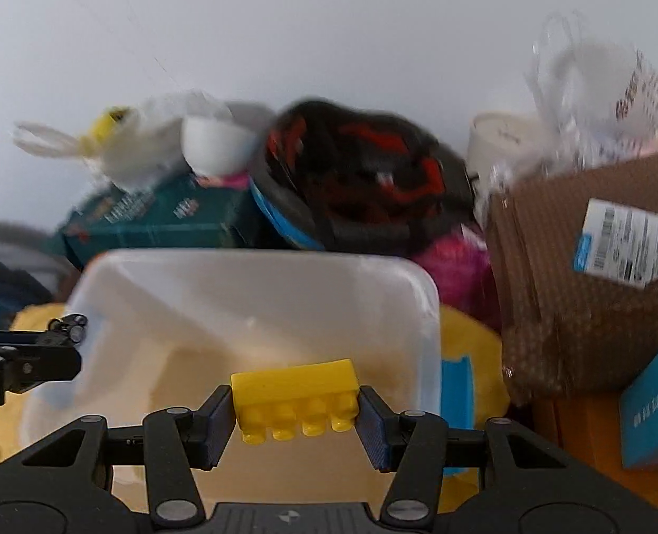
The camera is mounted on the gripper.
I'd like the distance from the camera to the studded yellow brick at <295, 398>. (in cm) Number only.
12.5
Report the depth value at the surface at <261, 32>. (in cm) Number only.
41.9
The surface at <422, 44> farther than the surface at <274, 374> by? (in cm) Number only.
27.5
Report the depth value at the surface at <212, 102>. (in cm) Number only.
42.6
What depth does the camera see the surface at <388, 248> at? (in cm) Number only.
38.6
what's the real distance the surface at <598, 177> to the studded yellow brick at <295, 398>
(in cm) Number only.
33.5
